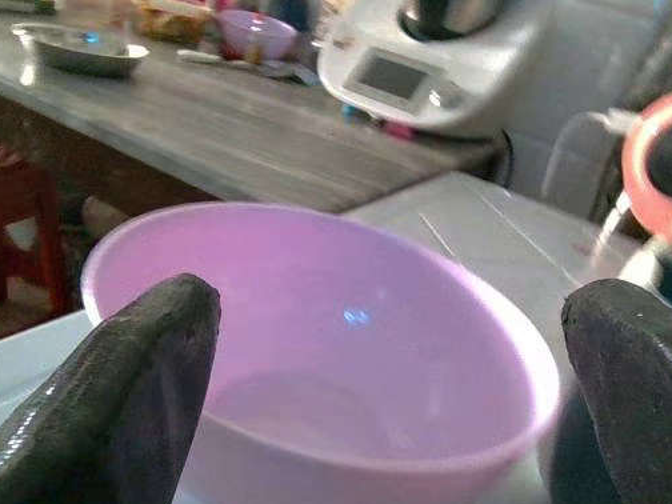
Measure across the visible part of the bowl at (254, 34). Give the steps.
Actual span ≈ 13.0 cm
Edge pixels: (222, 33), (295, 36)
Span in pixels = √((295 − 222)² + (36 − 33)²) = 73 px
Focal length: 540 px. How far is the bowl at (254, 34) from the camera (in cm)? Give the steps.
Distance from the camera = focal length × actual span ÷ span in pixels = 540 × 13.0 ÷ 73 = 96.2 cm
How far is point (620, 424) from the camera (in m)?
0.081
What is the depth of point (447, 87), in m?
0.733
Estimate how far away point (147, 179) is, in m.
0.489
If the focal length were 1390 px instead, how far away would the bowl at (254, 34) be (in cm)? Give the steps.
Distance from the camera = focal length × actual span ÷ span in pixels = 1390 × 13.0 ÷ 73 = 247.5 cm
